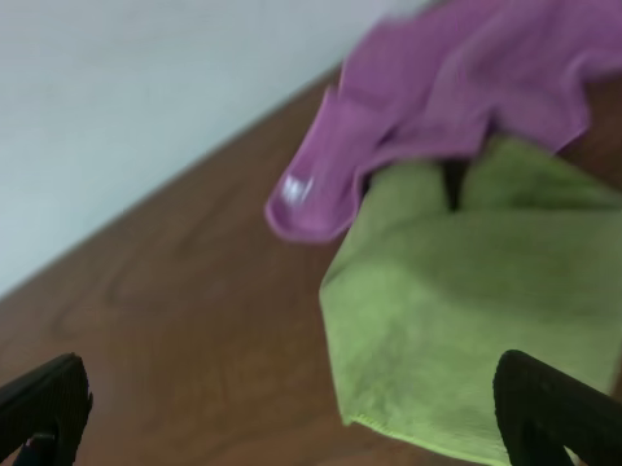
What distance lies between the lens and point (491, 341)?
0.230 meters

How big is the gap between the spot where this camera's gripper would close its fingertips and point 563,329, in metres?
0.186

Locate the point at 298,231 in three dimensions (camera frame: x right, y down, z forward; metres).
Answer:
(-0.011, -0.002, 0.352)

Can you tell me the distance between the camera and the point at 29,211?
47.6 centimetres

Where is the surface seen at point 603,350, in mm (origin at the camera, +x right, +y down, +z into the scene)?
(146, 59, 219)

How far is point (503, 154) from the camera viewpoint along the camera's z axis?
28.2cm

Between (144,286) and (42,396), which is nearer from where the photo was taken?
(42,396)

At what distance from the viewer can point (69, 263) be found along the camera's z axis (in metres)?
0.512

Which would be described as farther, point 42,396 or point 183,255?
point 183,255

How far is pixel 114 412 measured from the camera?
14.81 inches

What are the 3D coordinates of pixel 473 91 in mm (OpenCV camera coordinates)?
(104, -91, 276)

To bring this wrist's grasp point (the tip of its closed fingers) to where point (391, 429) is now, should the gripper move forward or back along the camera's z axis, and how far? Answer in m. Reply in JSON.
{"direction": "forward", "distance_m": 0.139}

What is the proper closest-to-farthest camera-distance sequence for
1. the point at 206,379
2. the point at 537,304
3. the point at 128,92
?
the point at 537,304, the point at 206,379, the point at 128,92

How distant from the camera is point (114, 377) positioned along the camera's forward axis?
39.4 cm

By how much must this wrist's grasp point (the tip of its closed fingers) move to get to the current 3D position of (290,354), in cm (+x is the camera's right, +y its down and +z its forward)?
(-1.0, 5.8, 22.8)

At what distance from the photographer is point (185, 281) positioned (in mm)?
404

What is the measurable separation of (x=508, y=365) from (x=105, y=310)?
1.447 feet

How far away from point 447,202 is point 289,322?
14.9 cm

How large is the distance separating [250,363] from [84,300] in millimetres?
249

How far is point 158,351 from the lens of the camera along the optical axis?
0.383 meters

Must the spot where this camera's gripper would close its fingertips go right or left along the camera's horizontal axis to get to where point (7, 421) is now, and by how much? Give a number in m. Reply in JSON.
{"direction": "left", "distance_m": 0.044}

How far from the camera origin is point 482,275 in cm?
24.2

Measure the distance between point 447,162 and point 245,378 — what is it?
0.222 meters

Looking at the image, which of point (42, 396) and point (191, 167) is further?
point (191, 167)

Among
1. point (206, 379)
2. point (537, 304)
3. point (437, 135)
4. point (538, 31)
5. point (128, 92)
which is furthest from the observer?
point (128, 92)

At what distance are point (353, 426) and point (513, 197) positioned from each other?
18.1cm

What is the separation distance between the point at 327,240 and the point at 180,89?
8.56 inches
